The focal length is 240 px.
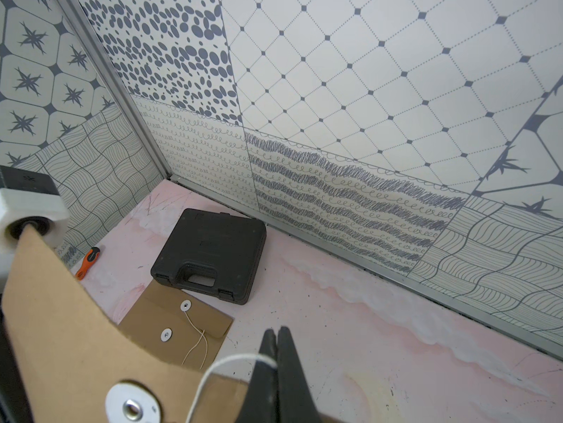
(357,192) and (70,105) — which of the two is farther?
(70,105)

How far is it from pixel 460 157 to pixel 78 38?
0.782 m

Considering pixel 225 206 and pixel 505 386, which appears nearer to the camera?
pixel 505 386

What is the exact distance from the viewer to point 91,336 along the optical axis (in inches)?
3.84

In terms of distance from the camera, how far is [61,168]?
1.850 ft

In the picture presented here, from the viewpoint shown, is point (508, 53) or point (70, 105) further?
point (70, 105)

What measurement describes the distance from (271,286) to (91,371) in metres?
0.482

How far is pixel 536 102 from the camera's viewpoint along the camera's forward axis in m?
0.259

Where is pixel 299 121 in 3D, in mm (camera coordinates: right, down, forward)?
(32, -148, 415)

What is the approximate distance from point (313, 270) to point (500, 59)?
0.459 meters

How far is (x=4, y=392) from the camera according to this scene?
114mm

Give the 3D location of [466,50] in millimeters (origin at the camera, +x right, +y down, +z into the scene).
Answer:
(197, -159, 256)

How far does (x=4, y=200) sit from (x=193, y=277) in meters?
0.463

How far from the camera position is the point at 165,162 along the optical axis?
2.608 ft

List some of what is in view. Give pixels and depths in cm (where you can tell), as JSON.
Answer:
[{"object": "thin white string", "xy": [231, 361]}, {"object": "black tool case", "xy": [209, 253], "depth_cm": 55.1}]

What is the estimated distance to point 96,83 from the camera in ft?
1.887

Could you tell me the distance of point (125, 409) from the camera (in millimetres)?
91

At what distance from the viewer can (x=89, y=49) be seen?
52.1cm
